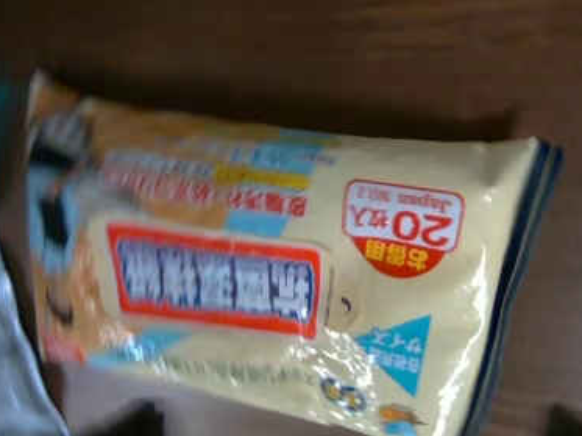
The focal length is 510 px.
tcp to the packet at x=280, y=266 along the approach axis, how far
8.8 cm more.

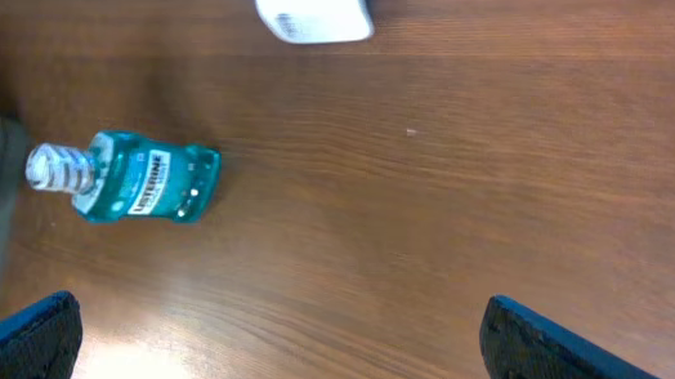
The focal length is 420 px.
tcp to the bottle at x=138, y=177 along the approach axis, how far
22.3 cm more.

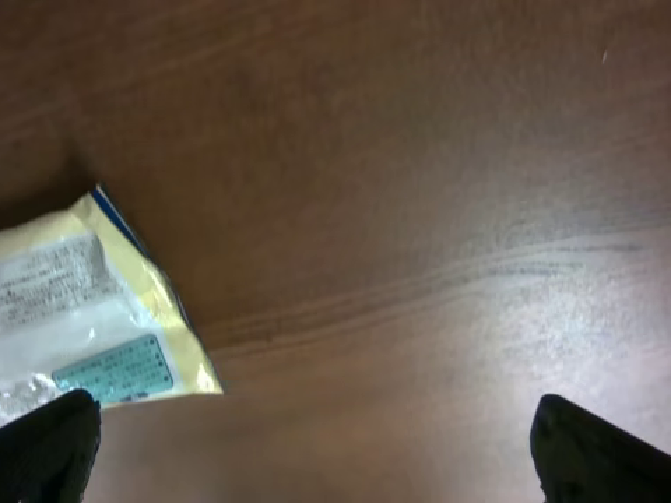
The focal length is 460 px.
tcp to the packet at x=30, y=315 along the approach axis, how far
13.2 cm more.

